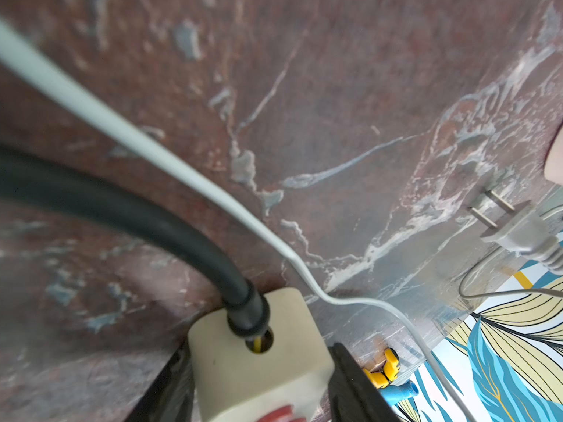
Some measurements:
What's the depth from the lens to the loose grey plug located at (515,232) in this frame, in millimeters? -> Its depth is about 145mm.
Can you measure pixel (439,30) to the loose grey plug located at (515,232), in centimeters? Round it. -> Roughly 13cm.
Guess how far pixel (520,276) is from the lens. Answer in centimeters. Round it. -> 56cm.
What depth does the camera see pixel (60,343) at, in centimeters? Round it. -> It's roughly 6cm from the lens.
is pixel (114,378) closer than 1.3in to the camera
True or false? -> false
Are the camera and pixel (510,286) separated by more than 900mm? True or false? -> false
